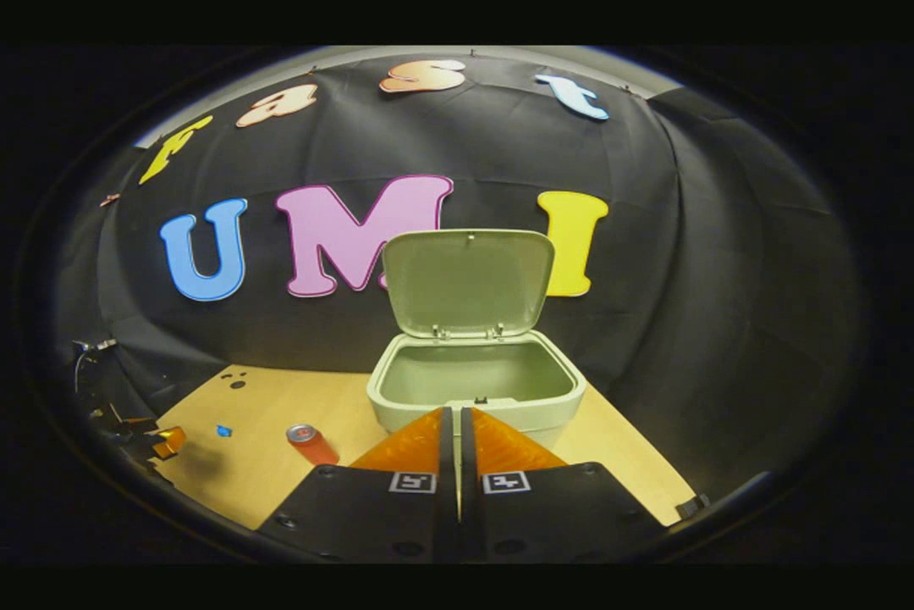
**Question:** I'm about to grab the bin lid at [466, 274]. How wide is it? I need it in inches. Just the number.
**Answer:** 8.8

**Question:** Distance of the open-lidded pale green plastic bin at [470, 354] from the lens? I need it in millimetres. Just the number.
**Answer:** 398

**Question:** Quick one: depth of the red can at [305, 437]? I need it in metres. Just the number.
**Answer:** 0.343

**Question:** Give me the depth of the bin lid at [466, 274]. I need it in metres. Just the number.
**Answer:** 0.350

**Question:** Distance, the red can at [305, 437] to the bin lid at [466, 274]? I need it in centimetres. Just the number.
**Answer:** 38.8

